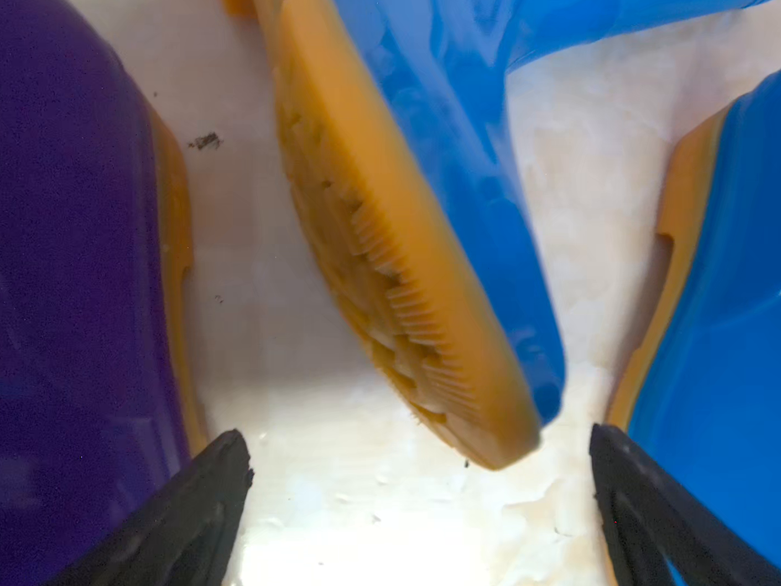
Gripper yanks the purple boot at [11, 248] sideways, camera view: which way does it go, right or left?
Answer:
right
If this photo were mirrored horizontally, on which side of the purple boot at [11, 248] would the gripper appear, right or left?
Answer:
left
